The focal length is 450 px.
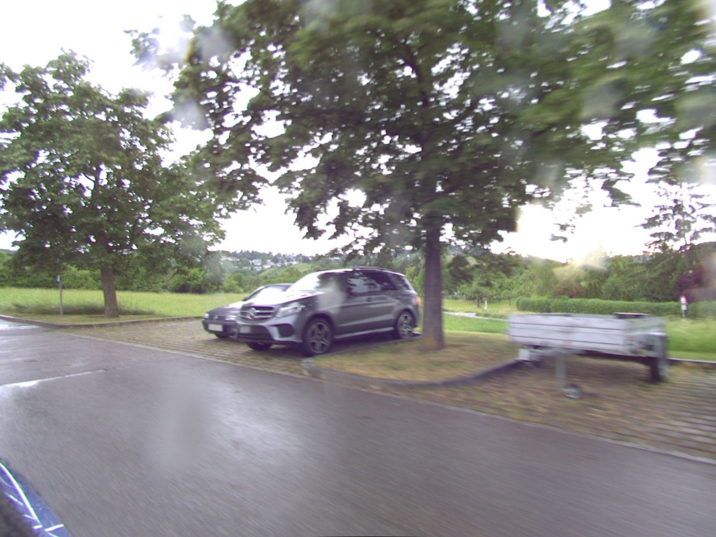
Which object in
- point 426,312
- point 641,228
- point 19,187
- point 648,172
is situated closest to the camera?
point 648,172

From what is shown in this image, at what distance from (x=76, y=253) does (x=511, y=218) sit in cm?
1699

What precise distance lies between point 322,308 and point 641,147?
18.9 feet

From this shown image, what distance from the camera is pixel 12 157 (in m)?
14.4

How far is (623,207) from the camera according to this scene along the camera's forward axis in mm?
8901

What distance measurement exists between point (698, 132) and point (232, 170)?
7302 mm

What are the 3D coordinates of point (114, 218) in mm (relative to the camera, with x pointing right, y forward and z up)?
(-8962, 16771, 1793)

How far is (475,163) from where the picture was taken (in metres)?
6.39

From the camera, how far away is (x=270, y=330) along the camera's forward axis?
8104 mm

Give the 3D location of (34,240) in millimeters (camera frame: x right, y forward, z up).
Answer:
(-11398, 16144, 953)

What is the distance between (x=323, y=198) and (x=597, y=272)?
5132cm

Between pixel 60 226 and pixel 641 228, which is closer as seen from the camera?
pixel 60 226

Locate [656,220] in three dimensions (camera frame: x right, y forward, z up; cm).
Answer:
(2773, 4056, 430)

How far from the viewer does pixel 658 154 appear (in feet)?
19.3

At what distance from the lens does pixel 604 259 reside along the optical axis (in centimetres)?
5204

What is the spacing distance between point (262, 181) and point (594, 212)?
21.4 feet

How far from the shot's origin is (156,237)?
55.5ft

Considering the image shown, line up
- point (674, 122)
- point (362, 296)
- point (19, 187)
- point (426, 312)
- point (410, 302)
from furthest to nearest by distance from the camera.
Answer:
1. point (19, 187)
2. point (410, 302)
3. point (362, 296)
4. point (426, 312)
5. point (674, 122)

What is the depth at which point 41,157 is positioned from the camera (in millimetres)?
15580

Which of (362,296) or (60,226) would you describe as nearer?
(362,296)

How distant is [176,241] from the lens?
65.4ft

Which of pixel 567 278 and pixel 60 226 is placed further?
pixel 567 278

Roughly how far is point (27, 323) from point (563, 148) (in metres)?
17.5
